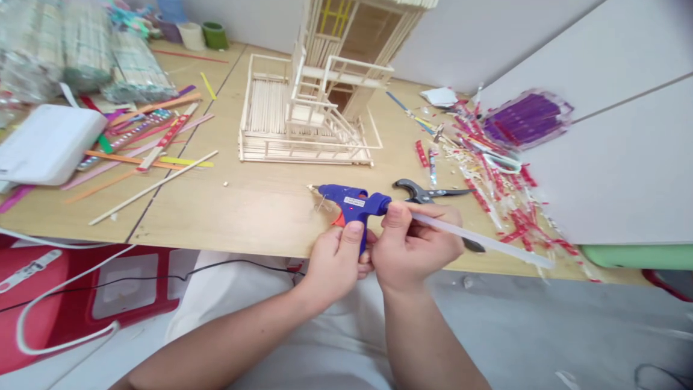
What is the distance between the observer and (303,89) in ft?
1.027

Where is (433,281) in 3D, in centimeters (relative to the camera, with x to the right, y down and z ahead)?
(48.0, 65.9, 121.8)

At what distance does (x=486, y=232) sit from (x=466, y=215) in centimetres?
4.7

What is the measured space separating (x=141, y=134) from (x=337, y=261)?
1.190 ft

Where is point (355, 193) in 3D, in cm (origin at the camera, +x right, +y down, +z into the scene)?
(0.8, -0.2, 22.4)

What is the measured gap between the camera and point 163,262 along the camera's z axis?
0.573m

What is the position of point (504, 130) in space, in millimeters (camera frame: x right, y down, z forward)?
(368, -207, 559)

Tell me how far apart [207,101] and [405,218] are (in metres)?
0.410

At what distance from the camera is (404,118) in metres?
0.497

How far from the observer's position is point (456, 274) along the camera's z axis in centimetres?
123.9

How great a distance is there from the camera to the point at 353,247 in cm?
19.9

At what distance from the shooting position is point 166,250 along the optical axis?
580 millimetres

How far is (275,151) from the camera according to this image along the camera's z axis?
299 millimetres

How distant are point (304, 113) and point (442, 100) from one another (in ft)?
1.555

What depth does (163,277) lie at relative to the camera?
57.2 cm

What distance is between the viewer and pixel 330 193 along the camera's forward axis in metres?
0.245

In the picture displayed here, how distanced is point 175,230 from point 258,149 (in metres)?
0.200
